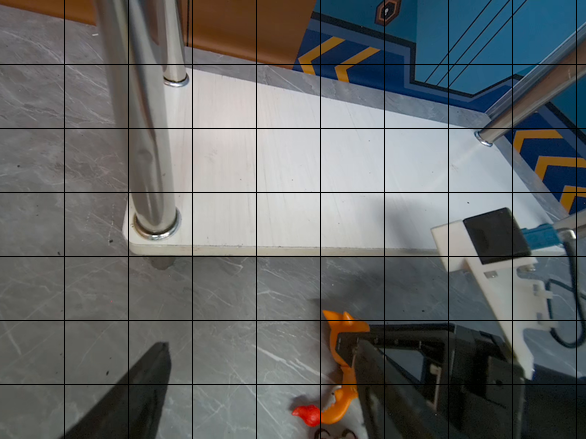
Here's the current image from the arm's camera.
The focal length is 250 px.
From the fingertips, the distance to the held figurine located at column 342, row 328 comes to 154 millimeters.
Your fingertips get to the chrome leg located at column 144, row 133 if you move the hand 51 millimeters left, 69 millimeters up and 52 millimeters forward.
